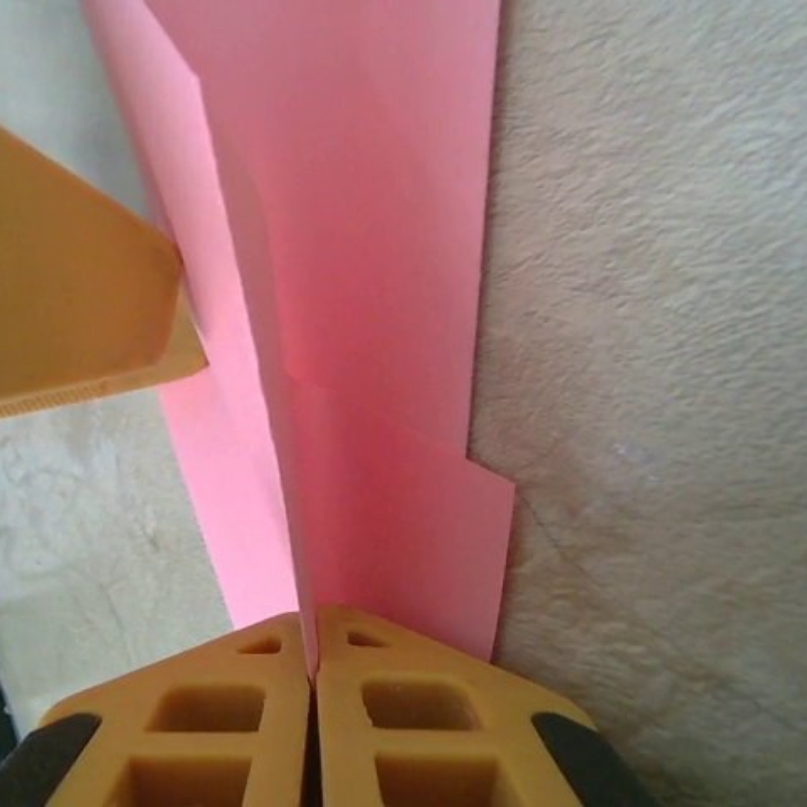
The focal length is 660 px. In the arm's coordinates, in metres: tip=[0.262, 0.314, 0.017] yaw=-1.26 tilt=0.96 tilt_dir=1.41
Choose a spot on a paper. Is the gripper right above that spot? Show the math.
Paper: pixel (369, 254)
Going straight down, the gripper lands at: (360, 624)
Gap right in the picture ≈ 0.005 m
Gap up in the picture ≈ 0.053 m
Picture right, in the arm's axes = (cos(yaw), sin(yaw)) = (cos(-1.26), sin(-1.26)) = (0.306, -0.952)
Picture up, in the arm's axes = (-sin(yaw), cos(yaw)) = (0.952, 0.306)
Move = gap right × picture right + gap up × picture up = 0.005 × (0.306, -0.952) + 0.053 × (0.952, 0.306) = (0.052, 0.011) m
New position = tip + move = (0.262, 0.314) + (0.052, 0.011) = (0.314, 0.325) m
Distance to move = √(0.052² + 0.011²) = 0.053 m
Lined up (within 0.02 m)? 0.053 ≥ 0.02, so no
